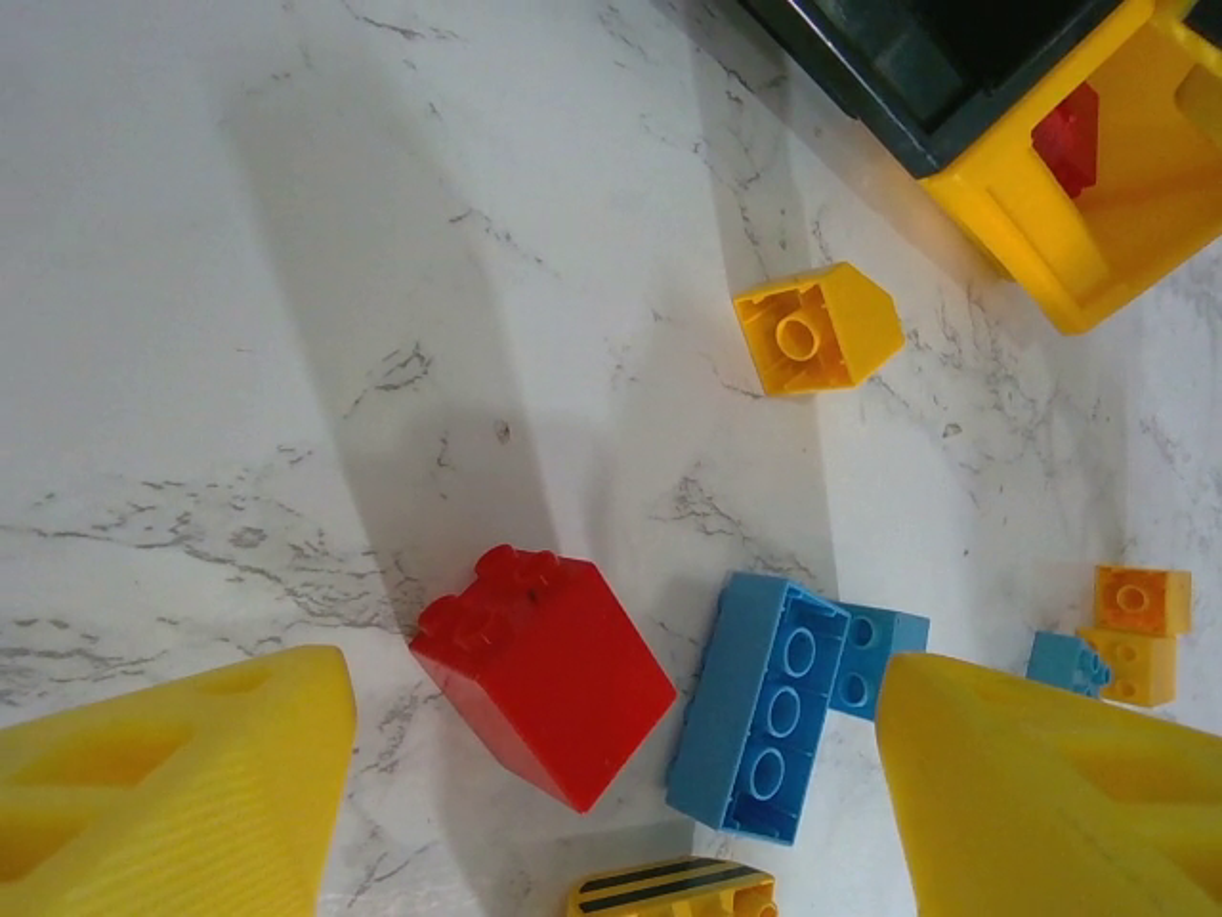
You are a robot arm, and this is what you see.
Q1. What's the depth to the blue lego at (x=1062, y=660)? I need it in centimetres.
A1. 32.7 centimetres

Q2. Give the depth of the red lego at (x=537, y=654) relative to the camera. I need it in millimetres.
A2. 137 millimetres

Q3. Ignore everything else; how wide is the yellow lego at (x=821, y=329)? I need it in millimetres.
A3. 41 millimetres

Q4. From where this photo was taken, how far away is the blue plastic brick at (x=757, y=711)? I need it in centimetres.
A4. 19.2 centimetres

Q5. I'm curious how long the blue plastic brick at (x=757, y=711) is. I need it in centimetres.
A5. 6.4 centimetres

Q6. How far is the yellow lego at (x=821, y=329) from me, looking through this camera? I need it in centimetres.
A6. 20.0 centimetres

